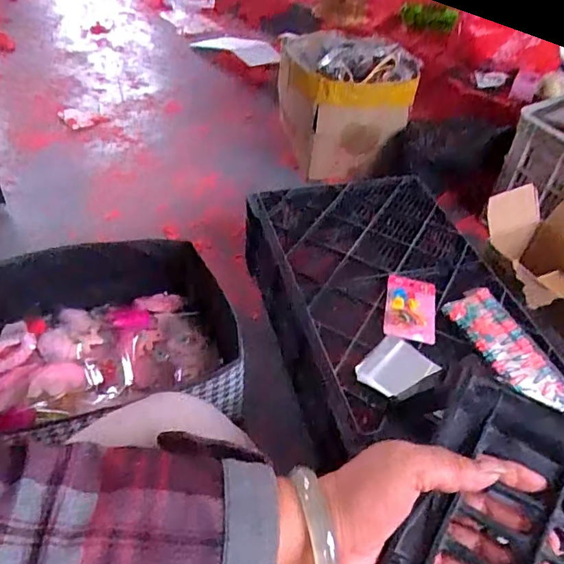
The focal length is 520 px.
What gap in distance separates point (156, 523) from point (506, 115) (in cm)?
135.3

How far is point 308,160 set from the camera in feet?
4.586

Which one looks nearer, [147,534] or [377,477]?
[147,534]

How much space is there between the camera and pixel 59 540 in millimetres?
244

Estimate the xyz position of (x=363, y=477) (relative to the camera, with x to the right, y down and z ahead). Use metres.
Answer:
(0.046, 0.109, 0.292)

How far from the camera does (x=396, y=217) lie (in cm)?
103.4

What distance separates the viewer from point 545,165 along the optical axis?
1.182 meters

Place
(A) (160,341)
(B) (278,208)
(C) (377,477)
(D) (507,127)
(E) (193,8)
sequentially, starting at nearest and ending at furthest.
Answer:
(C) (377,477) < (A) (160,341) < (B) (278,208) < (D) (507,127) < (E) (193,8)

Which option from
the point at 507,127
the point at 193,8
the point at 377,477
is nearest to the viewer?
the point at 377,477

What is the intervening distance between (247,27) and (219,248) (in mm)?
1250

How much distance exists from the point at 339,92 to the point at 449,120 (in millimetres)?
310

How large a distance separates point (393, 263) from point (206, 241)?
1.763ft

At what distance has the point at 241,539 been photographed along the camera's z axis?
0.265m

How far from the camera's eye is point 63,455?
27.5 centimetres

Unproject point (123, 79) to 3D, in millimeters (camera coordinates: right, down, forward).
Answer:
(-529, -678, 1742)

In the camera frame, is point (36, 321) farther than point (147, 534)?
Yes

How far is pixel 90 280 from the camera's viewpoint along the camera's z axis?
0.935 m

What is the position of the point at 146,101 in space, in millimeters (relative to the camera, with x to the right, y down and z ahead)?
(-444, -592, 1706)

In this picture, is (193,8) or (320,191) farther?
(193,8)

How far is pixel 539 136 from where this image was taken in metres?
1.147

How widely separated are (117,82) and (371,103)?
0.940 m

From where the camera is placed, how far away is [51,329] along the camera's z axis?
3.092ft

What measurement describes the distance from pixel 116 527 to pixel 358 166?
1.283m
